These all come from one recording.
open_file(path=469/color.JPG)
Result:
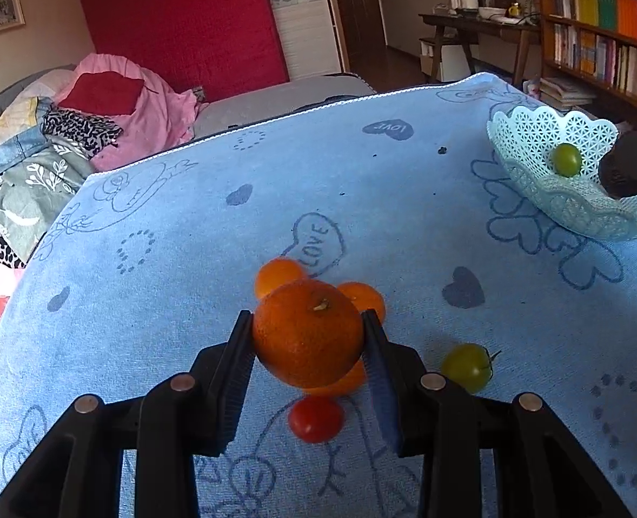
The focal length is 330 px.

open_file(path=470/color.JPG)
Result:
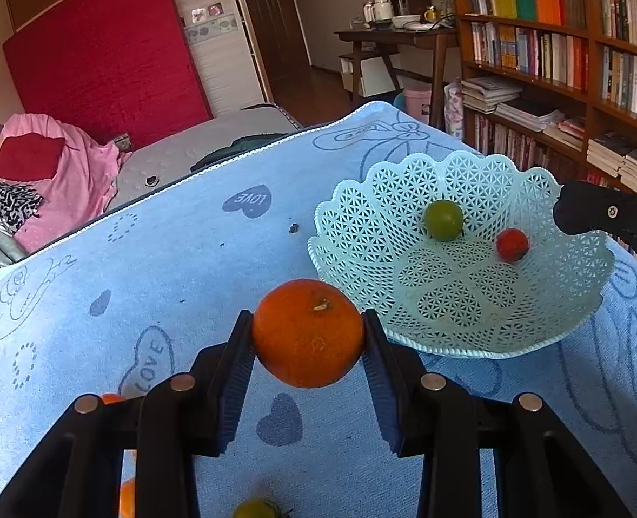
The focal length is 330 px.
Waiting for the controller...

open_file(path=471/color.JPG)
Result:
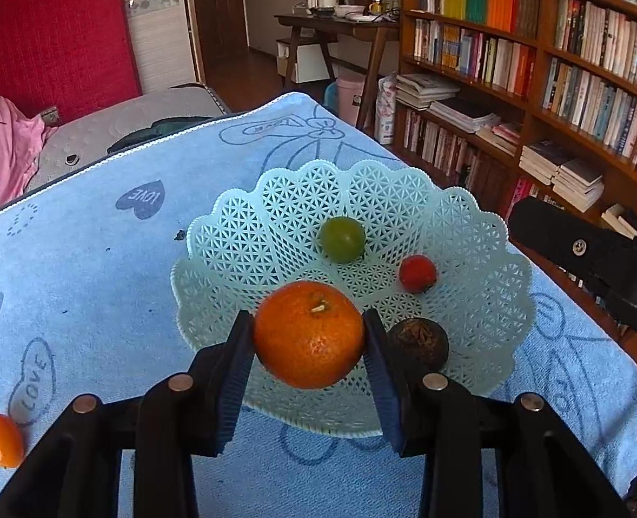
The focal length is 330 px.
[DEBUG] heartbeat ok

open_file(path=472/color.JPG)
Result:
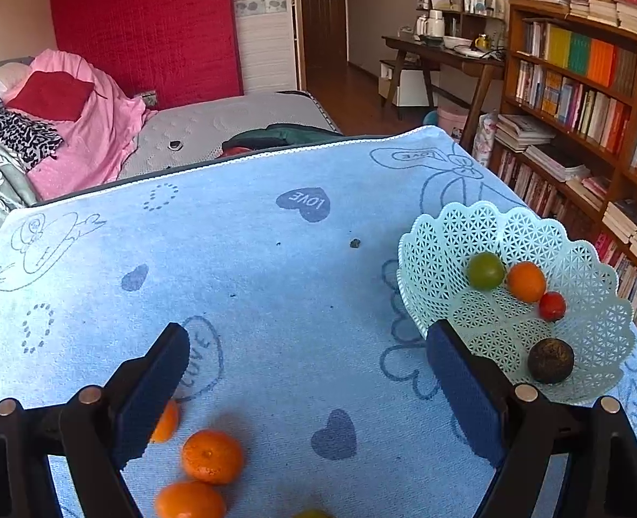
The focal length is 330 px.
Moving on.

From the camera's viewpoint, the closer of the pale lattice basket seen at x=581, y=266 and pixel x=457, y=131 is the pale lattice basket seen at x=581, y=266.
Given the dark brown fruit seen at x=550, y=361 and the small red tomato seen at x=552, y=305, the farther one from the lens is the small red tomato.
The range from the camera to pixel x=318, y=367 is 25 cm.
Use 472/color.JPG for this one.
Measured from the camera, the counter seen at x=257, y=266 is 32 cm away.
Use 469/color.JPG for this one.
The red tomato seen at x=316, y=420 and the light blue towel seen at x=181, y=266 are 19 cm apart.
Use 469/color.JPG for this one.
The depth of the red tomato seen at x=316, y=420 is 15 cm.
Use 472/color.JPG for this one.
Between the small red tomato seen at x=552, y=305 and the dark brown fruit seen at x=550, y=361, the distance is 7 cm.
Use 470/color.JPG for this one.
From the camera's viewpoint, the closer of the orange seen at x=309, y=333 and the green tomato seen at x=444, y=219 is the orange.
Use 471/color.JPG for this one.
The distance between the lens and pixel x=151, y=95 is 174 cm.
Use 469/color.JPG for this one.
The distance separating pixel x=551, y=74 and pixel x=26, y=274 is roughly 214 cm.
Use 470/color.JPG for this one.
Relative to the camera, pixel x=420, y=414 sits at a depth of 7 cm.
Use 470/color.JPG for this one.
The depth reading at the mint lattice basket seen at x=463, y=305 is 22 cm.
